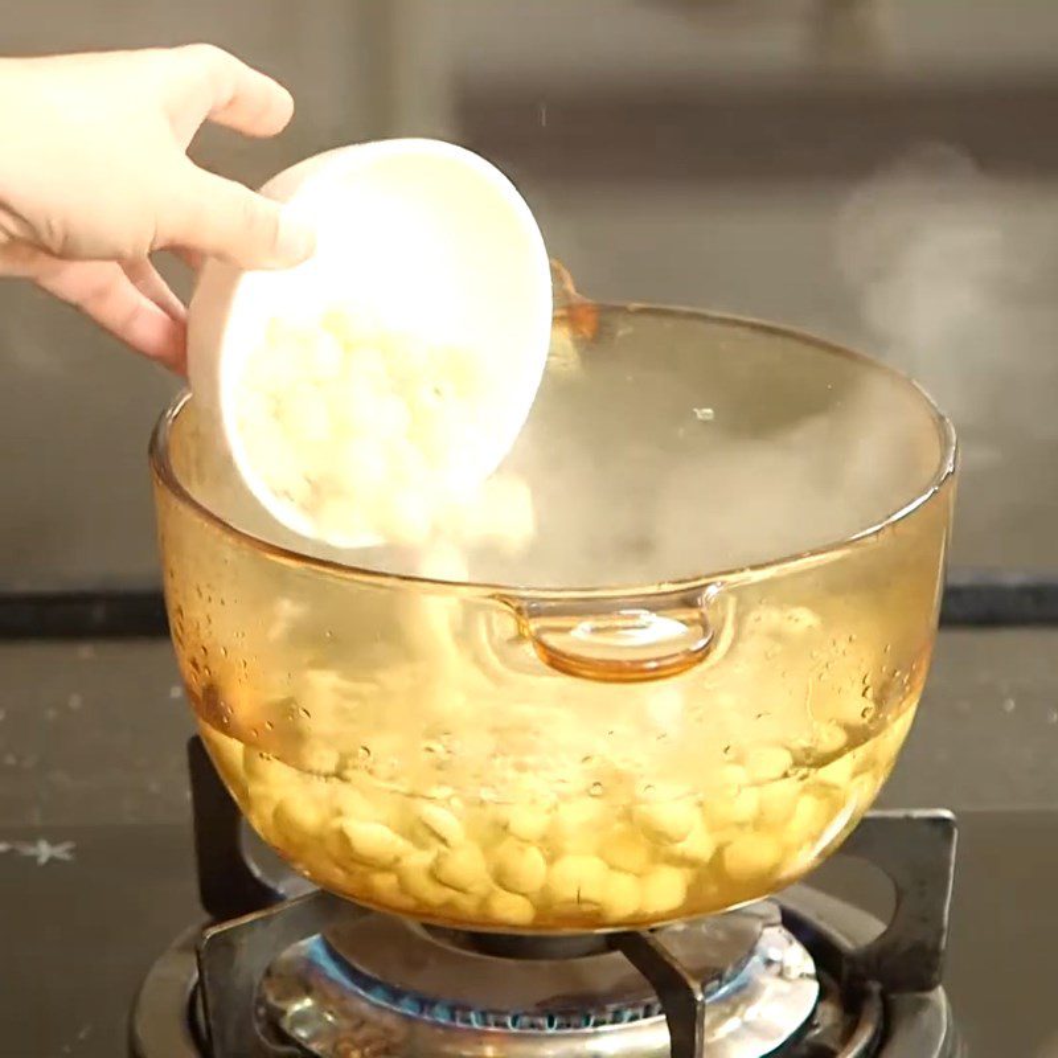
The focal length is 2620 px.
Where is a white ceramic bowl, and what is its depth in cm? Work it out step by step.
Location: (394, 274)
Edges: (188, 349), (537, 234)
Size in the image = √((537 - 188)² + (349 - 234)²) = 367 px
True size ≈ 10.4 cm
Depth = focal length · true size / size in the image = 2620 · 10.4 / 367 = 74.2 cm
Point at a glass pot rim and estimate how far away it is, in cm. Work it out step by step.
Location: (585, 593)
Edges: (168, 493), (955, 454)
Size in the image = √((955 - 168)² + (493 - 454)²) = 788 px
True size ≈ 19.7 cm
Depth = focal length · true size / size in the image = 2620 · 19.7 / 788 = 65.5 cm
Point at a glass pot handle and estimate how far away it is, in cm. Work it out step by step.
Location: (626, 632)
Edges: (523, 635), (726, 622)
Size in the image = √((726 - 523)² + (635 - 622)²) = 203 px
True size ≈ 4.8 cm
Depth = focal length · true size / size in the image = 2620 · 4.8 / 203 = 62.0 cm
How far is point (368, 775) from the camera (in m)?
0.672
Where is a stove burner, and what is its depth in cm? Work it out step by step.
Location: (536, 992)
Edges: (262, 996), (817, 992)
Size in the image = √((817 - 262)² + (996 - 992)²) = 555 px
True size ≈ 15.1 cm
Depth = focal length · true size / size in the image = 2620 · 15.1 / 555 = 71.3 cm
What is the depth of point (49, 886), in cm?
83.4
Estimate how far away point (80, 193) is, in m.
0.631
